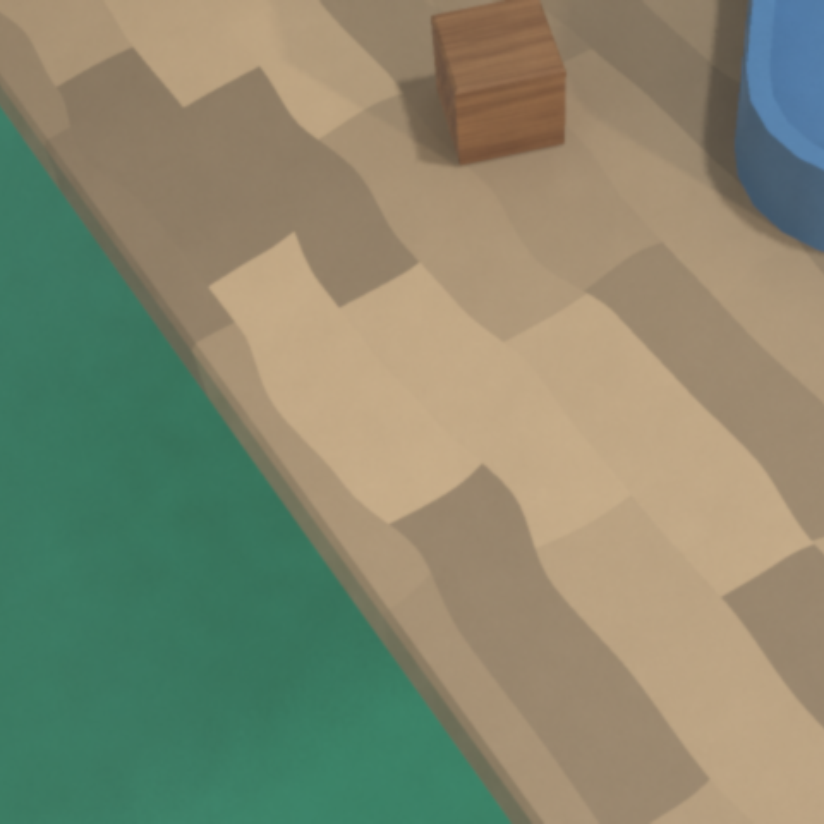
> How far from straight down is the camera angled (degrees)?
32
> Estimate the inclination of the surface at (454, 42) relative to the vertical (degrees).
89
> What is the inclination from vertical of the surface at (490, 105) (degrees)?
0
